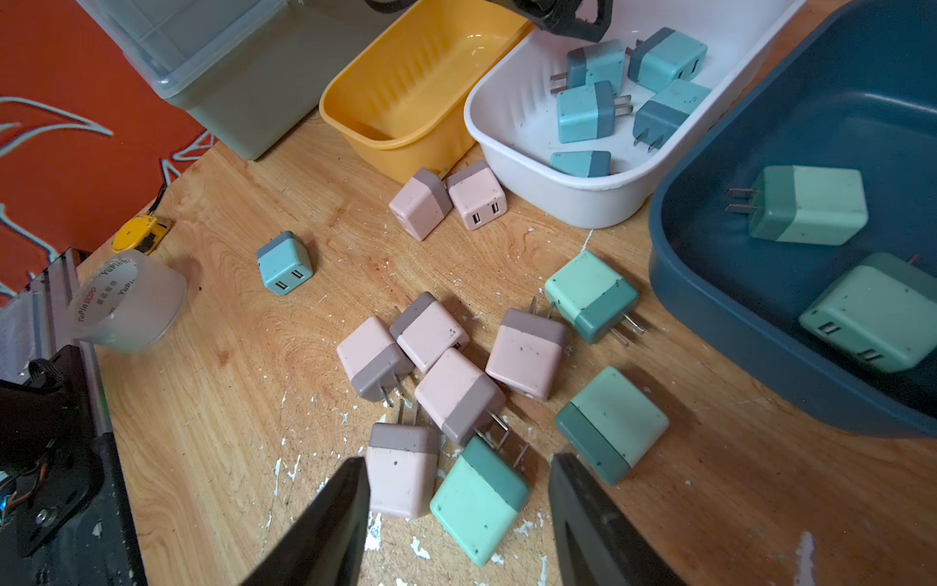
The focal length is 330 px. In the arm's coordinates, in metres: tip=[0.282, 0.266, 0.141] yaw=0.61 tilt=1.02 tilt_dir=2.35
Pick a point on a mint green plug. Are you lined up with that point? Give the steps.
Mint green plug: at (479, 499)
Spot straight below the gripper: (509, 483)
Offset right in the picture ≈ -0.017 m
Offset up in the picture ≈ -0.007 m
Picture right, in the arm's axes = (cos(yaw), sin(yaw)) = (cos(0.61), sin(0.61)) = (0.820, 0.573)
Picture up, in the arm's axes = (-sin(yaw), cos(yaw)) = (-0.573, 0.820)
Move = offset right × picture right + offset up × picture up = -0.017 × (0.820, 0.573) + (-0.007) × (-0.573, 0.820) = (-0.010, -0.015) m
New position = tip + move = (0.282, 0.266) + (-0.010, -0.015) = (0.272, 0.251) m
Distance to move = √((-0.010)² + (-0.015)²) = 0.018 m
Lined up (within 0.02 m)? 0.018 < 0.02, so yes
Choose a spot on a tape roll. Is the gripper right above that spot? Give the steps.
Tape roll: at (128, 303)
Spot straight below the gripper: (509, 483)
Offset right in the picture ≈ -0.365 m
Offset up in the picture ≈ 0.144 m
Picture right, in the arm's axes = (cos(yaw), sin(yaw)) = (cos(0.61), sin(0.61)) = (0.820, 0.573)
Picture up, in the arm's axes = (-sin(yaw), cos(yaw)) = (-0.573, 0.820)
Move = offset right × picture right + offset up × picture up = -0.365 × (0.820, 0.573) + 0.144 × (-0.573, 0.820) = (-0.382, -0.091) m
New position = tip + move = (0.282, 0.266) + (-0.382, -0.091) = (-0.100, 0.175) m
Distance to move = √((-0.382)² + (-0.091)²) = 0.393 m
Lined up (within 0.02 m)? 0.393 ≥ 0.02, so no
